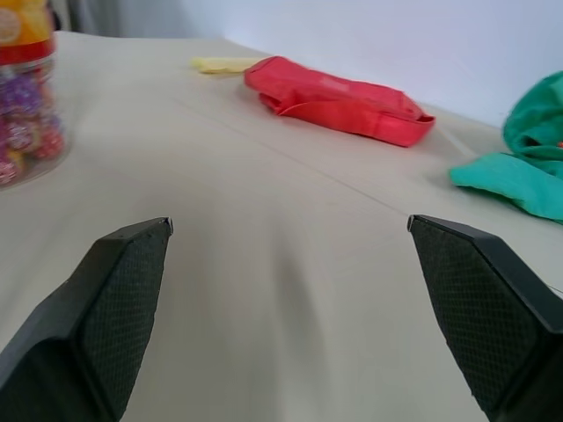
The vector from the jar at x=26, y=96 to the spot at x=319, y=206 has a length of 206 millimeters.
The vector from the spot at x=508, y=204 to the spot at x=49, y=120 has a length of 384 millimeters.
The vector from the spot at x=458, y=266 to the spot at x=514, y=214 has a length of 287 millimeters.
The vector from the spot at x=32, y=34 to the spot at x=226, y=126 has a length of 190 millimeters.
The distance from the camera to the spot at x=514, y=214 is 307 millimeters.
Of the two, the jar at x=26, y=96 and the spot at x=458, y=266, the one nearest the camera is the spot at x=458, y=266.
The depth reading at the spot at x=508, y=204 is 320 millimeters.
